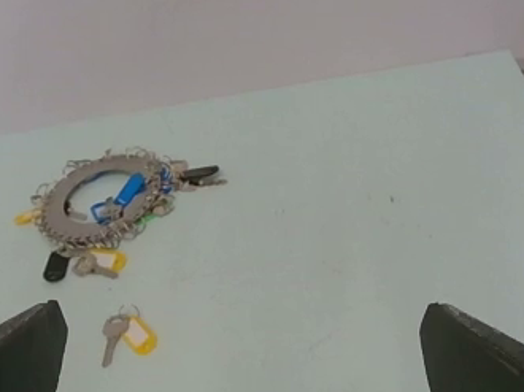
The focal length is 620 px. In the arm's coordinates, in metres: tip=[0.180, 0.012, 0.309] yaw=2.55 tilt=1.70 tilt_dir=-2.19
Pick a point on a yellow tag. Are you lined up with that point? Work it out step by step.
Yellow tag: pixel (138, 335)
Going straight down, the gripper lands: below the picture
Error right in the picture ~ -0.164 m
Error up in the picture ~ 0.248 m
Picture right, in the arm's axes = (cos(yaw), sin(yaw)) = (cos(2.55), sin(2.55)) = (-0.830, 0.558)
Picture up, in the arm's axes = (-sin(yaw), cos(yaw)) = (-0.558, -0.830)
Move = error right * picture right + error up * picture up = -0.164 * (-0.830, 0.558) + 0.248 * (-0.558, -0.830) = (-0.002, -0.297) m
Goal = tip + move = (0.180, 0.012) + (-0.002, -0.297) = (0.178, -0.285) m
Length of the move = sqrt((-0.002)**2 + (-0.297)**2) = 0.297 m
Lined up (within 0.02 m)? 0.297 >= 0.02, so no
